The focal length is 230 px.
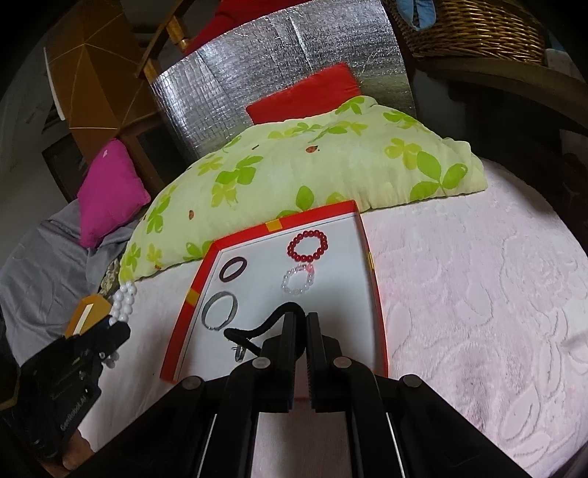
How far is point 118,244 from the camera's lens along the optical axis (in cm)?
63.0

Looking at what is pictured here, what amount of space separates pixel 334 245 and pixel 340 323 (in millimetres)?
119

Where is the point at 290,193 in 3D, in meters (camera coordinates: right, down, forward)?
(-0.011, -0.103, 0.343)

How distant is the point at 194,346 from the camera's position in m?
0.278

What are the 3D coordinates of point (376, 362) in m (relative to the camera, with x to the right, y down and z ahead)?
(0.074, 0.096, 0.186)

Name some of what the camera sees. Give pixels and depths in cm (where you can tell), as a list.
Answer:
- black cord [265, 325]
- pink cloth [478, 294]: 18.9 cm

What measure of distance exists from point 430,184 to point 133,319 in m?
0.629

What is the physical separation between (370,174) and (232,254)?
0.266 m

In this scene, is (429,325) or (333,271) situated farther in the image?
(333,271)

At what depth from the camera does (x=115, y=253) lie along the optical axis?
60.0 cm

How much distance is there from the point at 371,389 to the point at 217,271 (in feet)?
1.155

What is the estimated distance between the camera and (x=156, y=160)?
792 millimetres

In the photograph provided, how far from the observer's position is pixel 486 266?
0.204 meters

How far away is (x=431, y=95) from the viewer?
57.2 centimetres

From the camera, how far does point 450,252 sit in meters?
0.241

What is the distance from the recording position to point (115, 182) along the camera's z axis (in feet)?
1.975

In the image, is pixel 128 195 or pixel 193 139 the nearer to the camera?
pixel 128 195

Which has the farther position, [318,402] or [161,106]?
[161,106]
